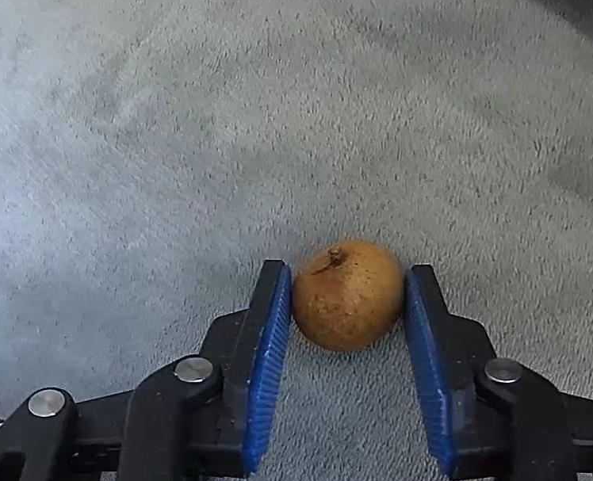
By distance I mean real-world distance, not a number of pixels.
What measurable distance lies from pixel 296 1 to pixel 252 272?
8.7 cm

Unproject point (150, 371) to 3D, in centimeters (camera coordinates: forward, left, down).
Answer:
(14.7, 4.6, 4.2)

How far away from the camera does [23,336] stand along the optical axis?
162 millimetres

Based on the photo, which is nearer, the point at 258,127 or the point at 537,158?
the point at 537,158

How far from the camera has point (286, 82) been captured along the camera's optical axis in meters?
0.14

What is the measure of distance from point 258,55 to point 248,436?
0.11m

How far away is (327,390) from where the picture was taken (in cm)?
13.1

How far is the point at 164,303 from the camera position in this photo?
147 mm

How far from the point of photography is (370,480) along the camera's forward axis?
0.410 ft

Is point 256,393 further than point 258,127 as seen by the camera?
No

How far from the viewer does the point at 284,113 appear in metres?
0.14

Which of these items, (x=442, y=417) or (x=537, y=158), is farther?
(x=537, y=158)

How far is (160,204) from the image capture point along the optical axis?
15.1 centimetres

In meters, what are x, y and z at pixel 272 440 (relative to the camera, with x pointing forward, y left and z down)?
(0.134, 0.008, 0.059)

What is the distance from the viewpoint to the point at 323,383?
132 mm

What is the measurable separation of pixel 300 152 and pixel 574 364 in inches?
3.84

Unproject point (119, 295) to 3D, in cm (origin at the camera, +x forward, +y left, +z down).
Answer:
(15.2, 5.7, 1.9)

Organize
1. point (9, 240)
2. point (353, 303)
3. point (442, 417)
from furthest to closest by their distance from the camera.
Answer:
point (9, 240)
point (353, 303)
point (442, 417)

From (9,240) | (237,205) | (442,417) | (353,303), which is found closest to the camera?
(442,417)

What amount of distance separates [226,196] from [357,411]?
0.237 ft

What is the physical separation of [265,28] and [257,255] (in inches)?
2.84

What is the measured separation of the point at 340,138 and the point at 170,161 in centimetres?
5.5

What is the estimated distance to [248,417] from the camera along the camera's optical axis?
7.8 centimetres
